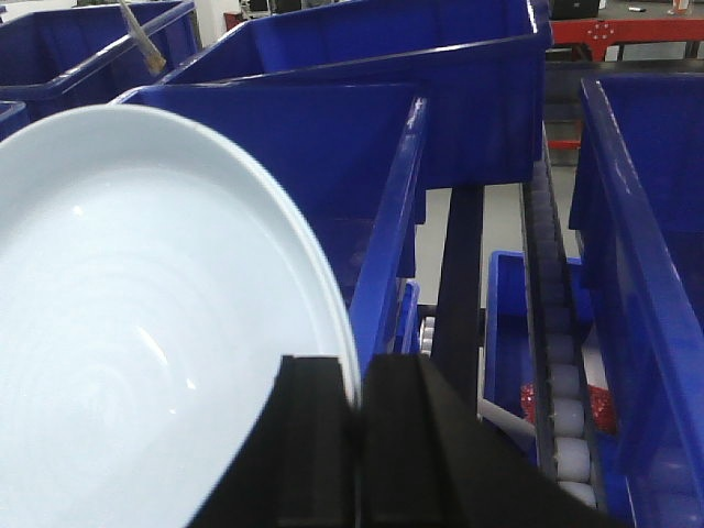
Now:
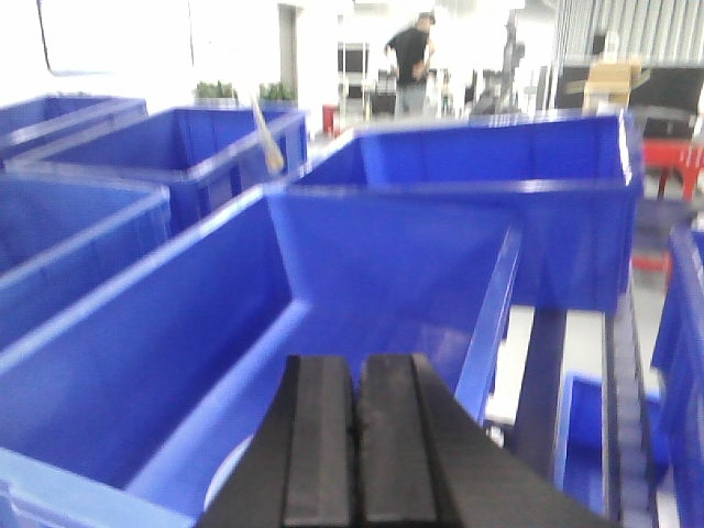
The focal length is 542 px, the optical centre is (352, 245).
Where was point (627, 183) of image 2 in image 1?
[534, 33]
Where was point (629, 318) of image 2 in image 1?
[546, 184]
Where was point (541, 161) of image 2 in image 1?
[448, 31]
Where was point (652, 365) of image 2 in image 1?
[570, 227]
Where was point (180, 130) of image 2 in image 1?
[44, 37]
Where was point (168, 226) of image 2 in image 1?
hidden
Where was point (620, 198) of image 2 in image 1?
[529, 56]
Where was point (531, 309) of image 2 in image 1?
[449, 191]
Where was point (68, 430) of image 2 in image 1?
out of view
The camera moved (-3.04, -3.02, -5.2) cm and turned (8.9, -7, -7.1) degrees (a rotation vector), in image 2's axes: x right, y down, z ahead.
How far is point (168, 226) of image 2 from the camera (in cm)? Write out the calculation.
Same point in image 1: hidden, so can't triangulate
Depth ≈ 76.6 cm
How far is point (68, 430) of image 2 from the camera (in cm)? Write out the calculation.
Same point in image 1: out of view, so can't triangulate
Depth ≈ 45.9 cm
